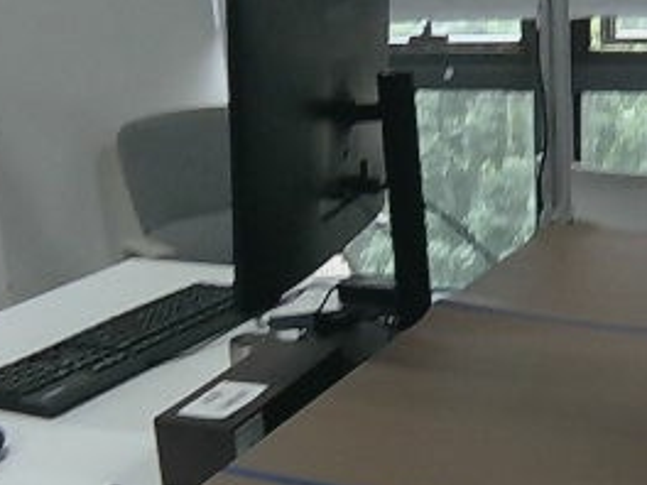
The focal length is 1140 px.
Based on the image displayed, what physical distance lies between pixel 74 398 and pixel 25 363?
10.7cm

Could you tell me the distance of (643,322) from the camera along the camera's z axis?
3.336ft

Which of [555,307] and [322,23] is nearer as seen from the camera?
[555,307]

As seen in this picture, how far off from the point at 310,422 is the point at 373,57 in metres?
0.589

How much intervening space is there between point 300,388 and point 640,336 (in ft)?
1.048

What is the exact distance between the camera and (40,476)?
3.386 ft

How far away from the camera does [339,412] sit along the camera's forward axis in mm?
870

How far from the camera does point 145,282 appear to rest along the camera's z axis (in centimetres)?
158.6

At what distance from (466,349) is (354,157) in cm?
36.2

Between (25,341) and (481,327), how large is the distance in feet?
1.974

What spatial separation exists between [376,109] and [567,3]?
30.1cm

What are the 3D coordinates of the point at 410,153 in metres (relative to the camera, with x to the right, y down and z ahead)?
(0.097, -0.099, 1.271)

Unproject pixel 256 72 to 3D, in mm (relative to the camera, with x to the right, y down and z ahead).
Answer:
(-58, -150, 1025)

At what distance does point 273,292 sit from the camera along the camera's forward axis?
1084 millimetres

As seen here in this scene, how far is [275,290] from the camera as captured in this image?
3.574ft

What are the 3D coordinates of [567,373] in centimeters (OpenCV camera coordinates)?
(20.0, 10.7, 91.6)

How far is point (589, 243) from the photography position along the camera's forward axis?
1.271m

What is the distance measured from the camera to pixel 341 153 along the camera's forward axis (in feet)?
4.087

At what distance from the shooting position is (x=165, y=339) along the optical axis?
1.315 meters
